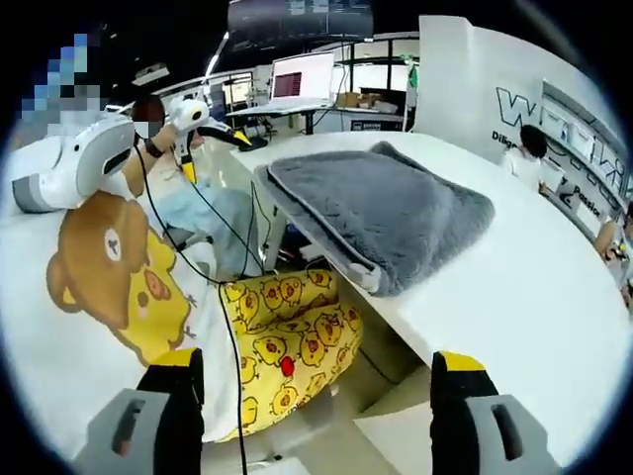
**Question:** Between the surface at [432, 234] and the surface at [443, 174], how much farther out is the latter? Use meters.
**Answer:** 0.229 metres

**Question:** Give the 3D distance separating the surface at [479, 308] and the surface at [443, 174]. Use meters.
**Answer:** 0.443 metres

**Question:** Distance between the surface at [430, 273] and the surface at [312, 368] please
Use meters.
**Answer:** 0.310 metres

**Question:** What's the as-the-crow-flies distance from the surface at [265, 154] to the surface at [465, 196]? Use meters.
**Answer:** 0.529 metres

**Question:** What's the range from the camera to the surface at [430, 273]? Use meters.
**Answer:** 0.217 metres

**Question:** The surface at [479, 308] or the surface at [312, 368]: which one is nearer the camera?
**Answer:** The surface at [479, 308]

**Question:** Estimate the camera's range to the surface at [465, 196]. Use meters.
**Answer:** 0.333 metres

